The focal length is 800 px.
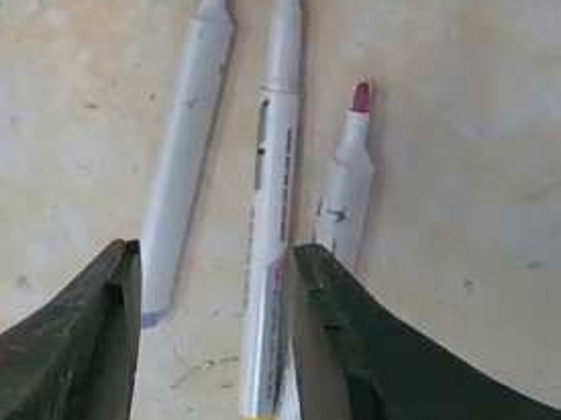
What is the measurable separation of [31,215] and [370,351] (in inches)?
7.05

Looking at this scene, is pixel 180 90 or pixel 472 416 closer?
pixel 472 416

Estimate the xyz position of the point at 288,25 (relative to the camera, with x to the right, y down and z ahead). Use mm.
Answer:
(2, -48, 203)

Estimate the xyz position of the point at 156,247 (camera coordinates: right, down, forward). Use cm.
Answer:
(-3.6, 1.0, 22.8)

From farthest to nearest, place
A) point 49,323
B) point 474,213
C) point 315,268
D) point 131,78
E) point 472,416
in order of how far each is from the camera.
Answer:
point 131,78, point 474,213, point 315,268, point 49,323, point 472,416

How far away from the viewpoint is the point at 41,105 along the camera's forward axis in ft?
0.785

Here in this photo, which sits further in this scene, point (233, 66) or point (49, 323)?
point (233, 66)

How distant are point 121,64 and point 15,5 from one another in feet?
0.131

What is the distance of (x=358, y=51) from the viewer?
20.6cm

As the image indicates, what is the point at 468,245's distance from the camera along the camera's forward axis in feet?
0.687

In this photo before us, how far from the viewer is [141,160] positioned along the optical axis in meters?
0.233

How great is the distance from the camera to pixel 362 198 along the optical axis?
8.24 inches

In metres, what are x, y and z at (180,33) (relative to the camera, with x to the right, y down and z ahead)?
(-0.028, -0.049, 0.220)

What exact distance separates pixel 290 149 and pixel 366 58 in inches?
1.22

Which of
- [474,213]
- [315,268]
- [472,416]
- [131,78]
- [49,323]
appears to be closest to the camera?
[472,416]

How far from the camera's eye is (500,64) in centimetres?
19.6

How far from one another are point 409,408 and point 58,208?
0.189 metres

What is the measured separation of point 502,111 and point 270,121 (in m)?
0.058

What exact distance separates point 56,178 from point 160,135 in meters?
0.039

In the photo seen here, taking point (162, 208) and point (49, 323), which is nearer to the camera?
point (49, 323)

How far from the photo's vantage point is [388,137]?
0.209 meters

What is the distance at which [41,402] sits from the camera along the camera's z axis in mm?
78

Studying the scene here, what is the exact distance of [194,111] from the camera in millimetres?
214
